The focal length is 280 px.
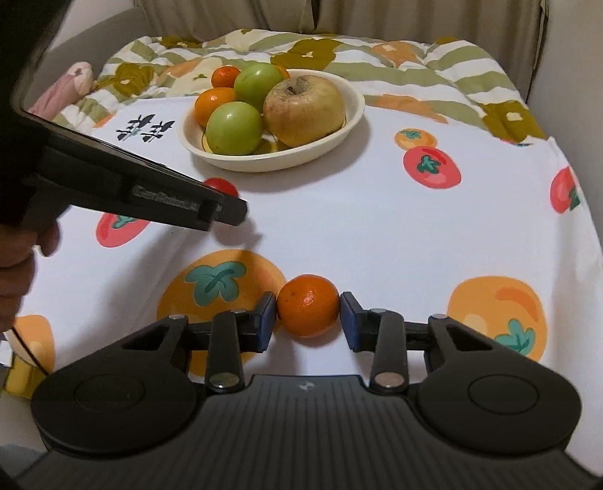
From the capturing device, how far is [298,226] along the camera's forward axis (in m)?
0.214

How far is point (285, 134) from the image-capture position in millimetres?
226

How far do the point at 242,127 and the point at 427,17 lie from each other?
47.60 inches

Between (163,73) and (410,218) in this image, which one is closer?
(410,218)

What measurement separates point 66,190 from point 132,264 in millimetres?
167

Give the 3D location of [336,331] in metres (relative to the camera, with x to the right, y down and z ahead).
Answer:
(0.019, 0.060, 0.163)

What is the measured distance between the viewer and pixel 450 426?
38 millimetres

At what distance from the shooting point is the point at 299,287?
0.138 metres

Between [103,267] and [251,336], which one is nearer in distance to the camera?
[251,336]

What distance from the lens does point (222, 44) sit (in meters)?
1.140

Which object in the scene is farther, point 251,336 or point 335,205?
point 335,205

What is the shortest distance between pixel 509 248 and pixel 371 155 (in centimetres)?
15.3

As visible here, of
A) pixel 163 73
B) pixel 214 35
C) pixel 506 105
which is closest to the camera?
pixel 506 105

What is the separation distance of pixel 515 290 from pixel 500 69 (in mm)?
914

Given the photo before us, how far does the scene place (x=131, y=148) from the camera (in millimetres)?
317

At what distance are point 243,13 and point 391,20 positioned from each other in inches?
27.93

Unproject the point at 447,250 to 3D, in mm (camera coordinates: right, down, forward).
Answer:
(105, 13, 189)

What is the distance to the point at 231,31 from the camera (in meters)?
1.170

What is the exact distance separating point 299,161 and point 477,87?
0.819 metres

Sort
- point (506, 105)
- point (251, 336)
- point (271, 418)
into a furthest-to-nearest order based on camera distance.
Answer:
point (506, 105) > point (251, 336) > point (271, 418)

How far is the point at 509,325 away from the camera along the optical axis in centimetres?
14.8

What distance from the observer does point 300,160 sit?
23.3cm

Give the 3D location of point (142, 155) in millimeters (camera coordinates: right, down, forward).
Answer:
(-205, -98, 302)
